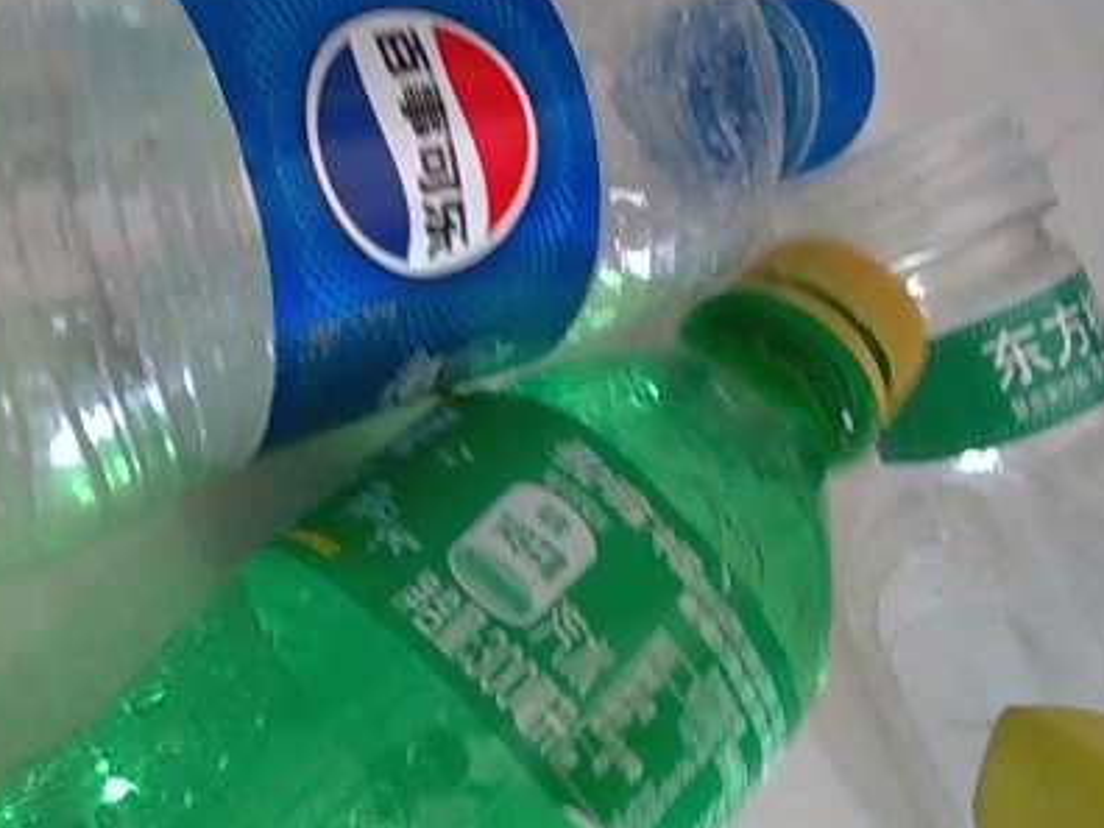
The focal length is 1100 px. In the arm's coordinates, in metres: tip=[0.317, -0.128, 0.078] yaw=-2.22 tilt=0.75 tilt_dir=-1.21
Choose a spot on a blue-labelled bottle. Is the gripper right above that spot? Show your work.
Blue-labelled bottle: pixel (349, 193)
Where the gripper would land: (409, 761)
Error right in the picture: about -0.005 m
Error up in the picture: about 0.051 m
Picture right, in the arm's axes = (cos(yaw), sin(yaw)) = (cos(-2.22), sin(-2.22)) = (-0.605, -0.797)
Picture up, in the arm's axes = (-sin(yaw), cos(yaw)) = (0.797, -0.605)
Move = error right * picture right + error up * picture up = -0.005 * (-0.605, -0.797) + 0.051 * (0.797, -0.605) = (0.044, -0.027) m
Target = tip + move = (0.317, -0.128) + (0.044, -0.027) = (0.361, -0.155) m
Length of the move = sqrt(0.044^2 + (-0.027)^2) = 0.052 m
Lined up (within 0.02 m)? 0.052 >= 0.02, so no
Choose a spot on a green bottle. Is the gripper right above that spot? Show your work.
Green bottle: pixel (489, 723)
Where the gripper would land: (409, 761)
Error right in the picture: about 0.008 m
Error up in the picture: about 0.002 m
Picture right, in the arm's axes = (cos(yaw), sin(yaw)) = (cos(-2.22), sin(-2.22)) = (-0.605, -0.797)
Picture up, in the arm's axes = (-sin(yaw), cos(yaw)) = (0.797, -0.605)
Move = error right * picture right + error up * picture up = 0.008 * (-0.605, -0.797) + 0.002 * (0.797, -0.605) = (-0.003, -0.008) m
Target = tip + move = (0.317, -0.128) + (-0.003, -0.008) = (0.314, -0.136) m
Length of the move = sqrt((-0.003)^2 + (-0.008)^2) = 0.009 m
Lined up (within 0.02 m)? 0.009 < 0.02, so yes
